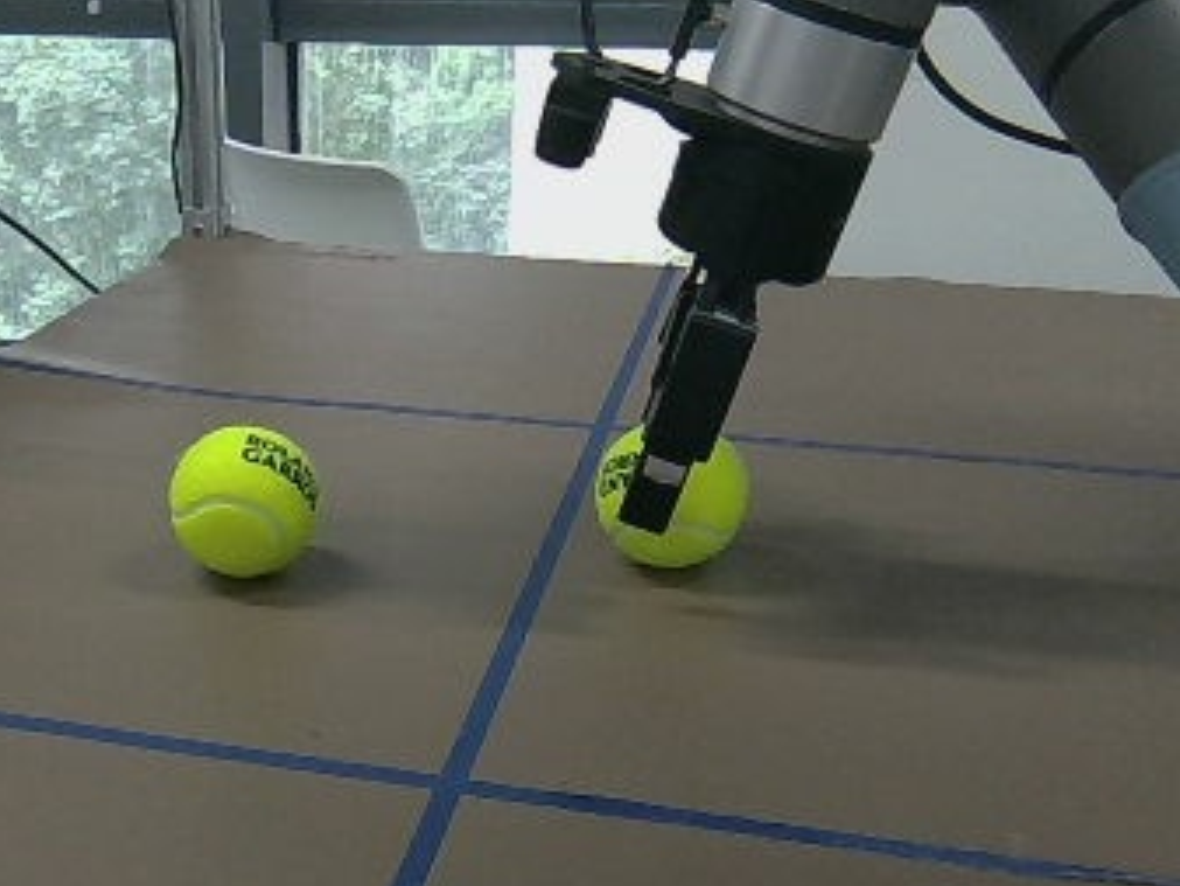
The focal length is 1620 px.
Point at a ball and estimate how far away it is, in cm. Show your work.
Location: (243, 488)
Opposite edges: (243, 425), (243, 576)
Size in pixels = 576 - 425 = 151 px
Actual size ≈ 6.7 cm
Depth = focal length · actual size / size in pixels = 1620 · 6.7 / 151 = 71.9 cm
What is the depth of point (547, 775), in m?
0.588
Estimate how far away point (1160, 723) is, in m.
0.624
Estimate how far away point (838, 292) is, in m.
1.192
